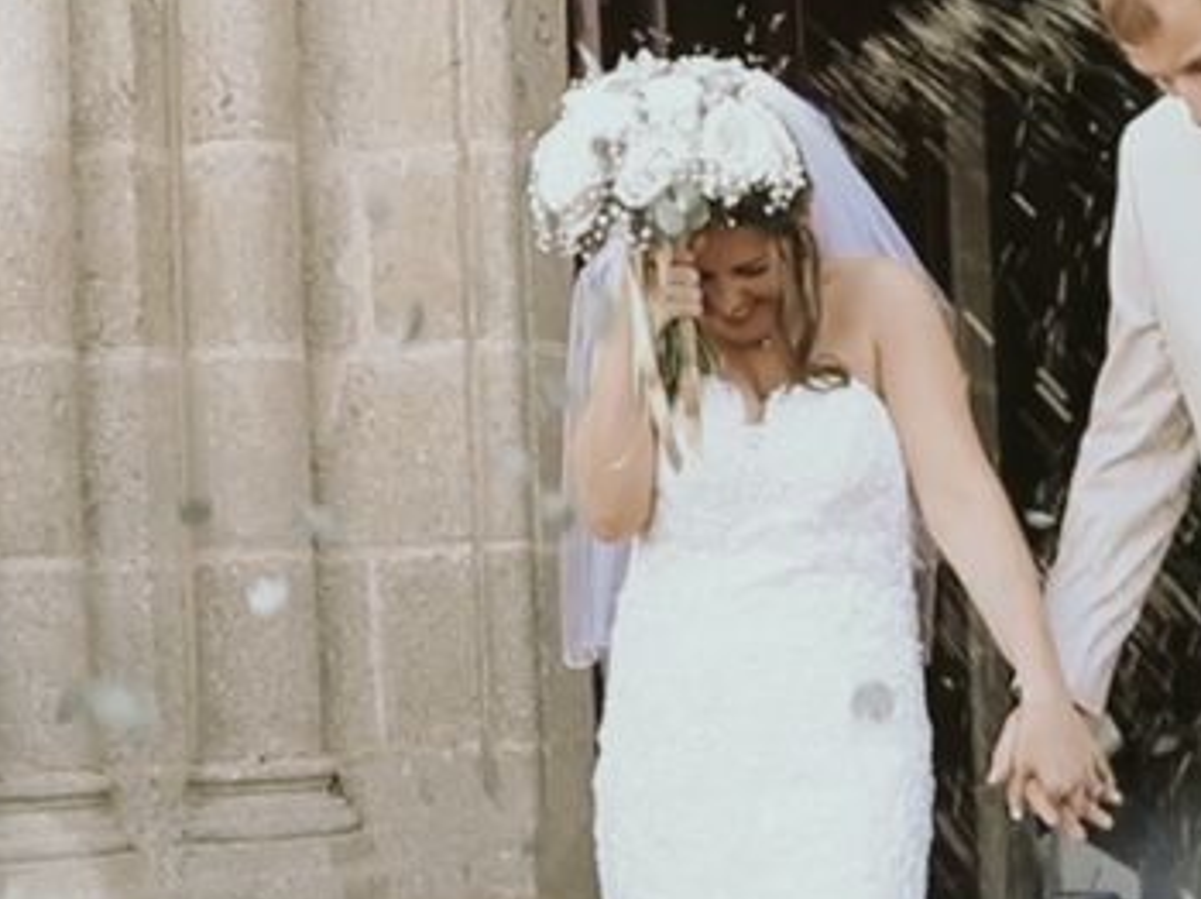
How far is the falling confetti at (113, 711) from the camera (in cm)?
499.6
